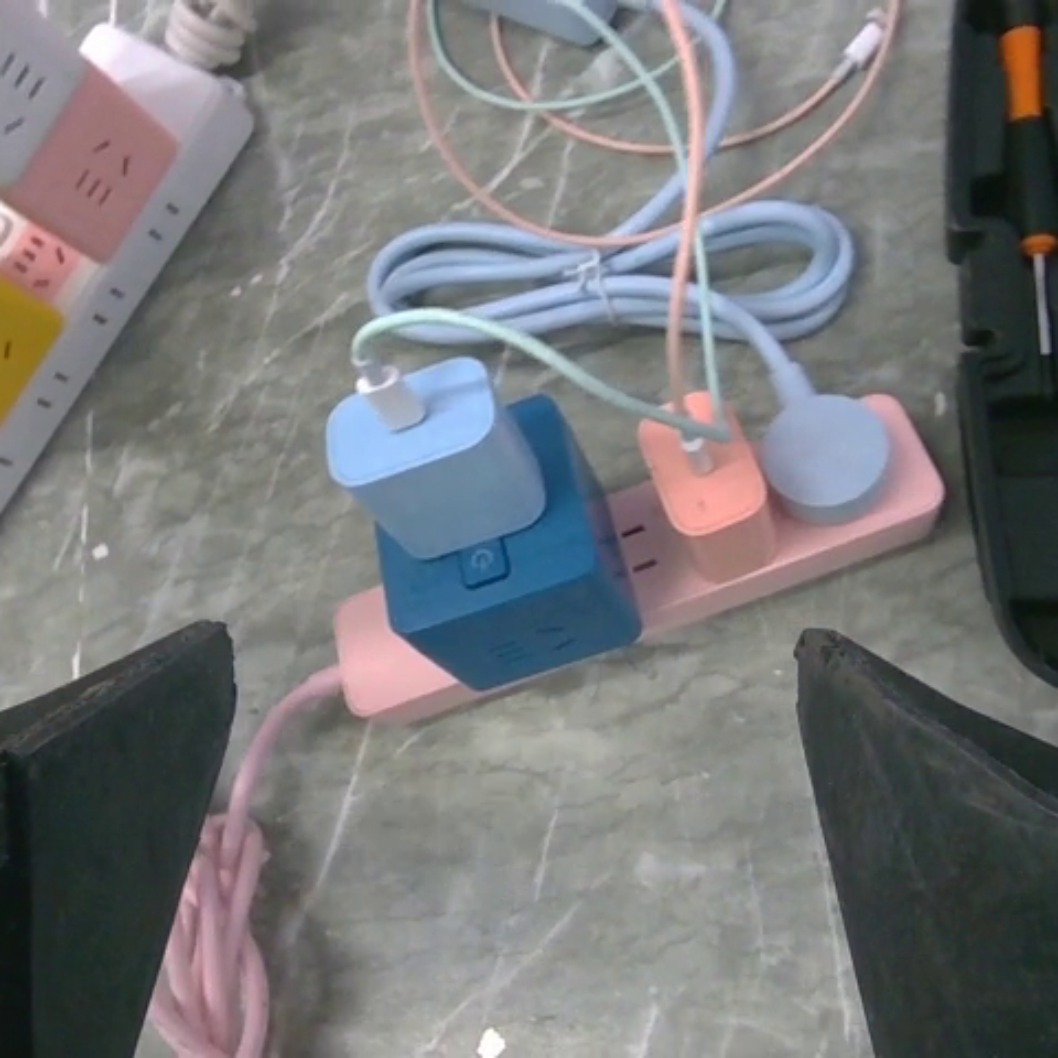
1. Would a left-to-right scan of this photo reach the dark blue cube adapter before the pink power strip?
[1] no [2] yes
2
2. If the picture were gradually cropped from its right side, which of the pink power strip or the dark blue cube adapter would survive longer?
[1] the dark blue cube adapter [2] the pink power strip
1
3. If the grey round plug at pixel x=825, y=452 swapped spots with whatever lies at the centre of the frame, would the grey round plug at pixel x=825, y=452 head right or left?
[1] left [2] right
1
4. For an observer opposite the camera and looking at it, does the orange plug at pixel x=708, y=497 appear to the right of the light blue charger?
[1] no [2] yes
1
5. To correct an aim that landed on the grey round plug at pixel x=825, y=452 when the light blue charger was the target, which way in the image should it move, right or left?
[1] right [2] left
2
